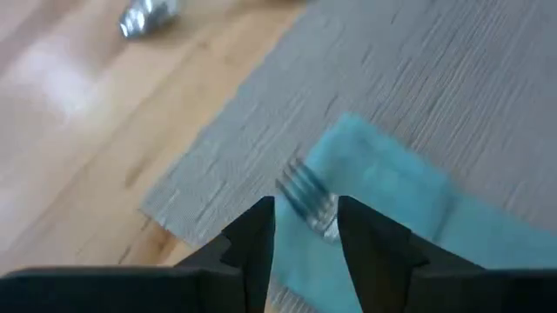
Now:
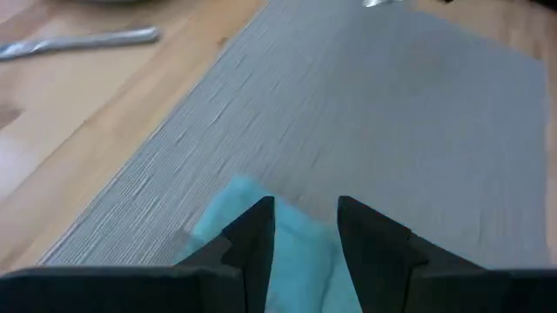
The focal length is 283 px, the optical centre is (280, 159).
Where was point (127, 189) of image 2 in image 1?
[239, 116]
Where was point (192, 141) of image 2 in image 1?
[302, 72]
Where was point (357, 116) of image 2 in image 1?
[486, 58]
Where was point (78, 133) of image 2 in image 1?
[192, 56]
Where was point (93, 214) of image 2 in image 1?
[209, 136]
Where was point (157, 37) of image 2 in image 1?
out of view
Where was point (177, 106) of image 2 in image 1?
[286, 34]
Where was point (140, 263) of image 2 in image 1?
[252, 187]
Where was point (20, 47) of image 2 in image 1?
out of view
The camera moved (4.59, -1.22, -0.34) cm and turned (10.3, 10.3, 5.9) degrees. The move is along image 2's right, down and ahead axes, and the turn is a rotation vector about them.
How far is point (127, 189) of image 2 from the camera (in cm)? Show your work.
In image 1: (239, 116)
Lens distortion: small
With the camera's turn undone = (239, 116) rotated by (-10.3, -10.3, -5.9) degrees = (184, 174)
Disparity in x = 184 - 127 = 57 px
Pixels from centre = 184 - 280 = -96 px
Depth = (focal length × move right - pixels from centre × move ahead) / disparity = (283 × 4.59 - (-96) × (-0.34)) / 57 = (1298.97 - 32.64) / 57 = 1266.33 / 57 = 22.2 cm
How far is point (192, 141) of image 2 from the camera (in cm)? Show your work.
In image 1: (302, 72)
Lens distortion: small
With the camera's turn undone = (302, 72) rotated by (-10.3, -10.3, -5.9) degrees = (245, 126)
Disparity in x = 245 - 192 = 53 px
Pixels from centre = 245 - 280 = -35 px
Depth = (focal length × move right - pixels from centre × move ahead) / disparity = (283 × 4.59 - (-35) × (-0.34)) / 53 = (1298.97 - 11.9) / 53 = 1287.07 / 53 = 24.3 cm
